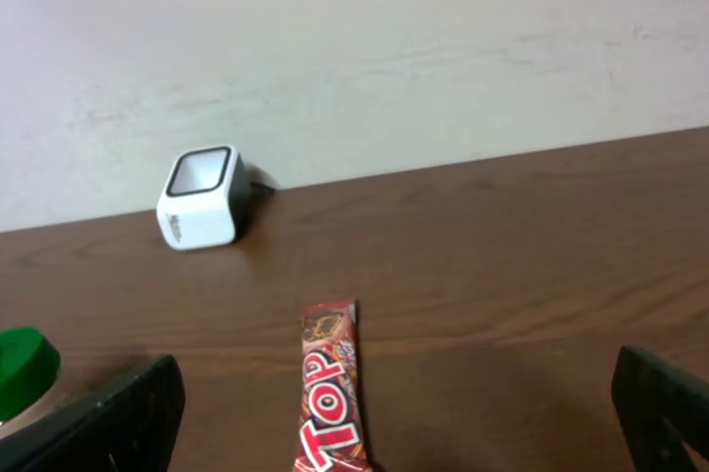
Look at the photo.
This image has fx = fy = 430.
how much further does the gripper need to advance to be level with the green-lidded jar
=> about 11.2 cm
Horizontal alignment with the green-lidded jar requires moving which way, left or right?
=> left
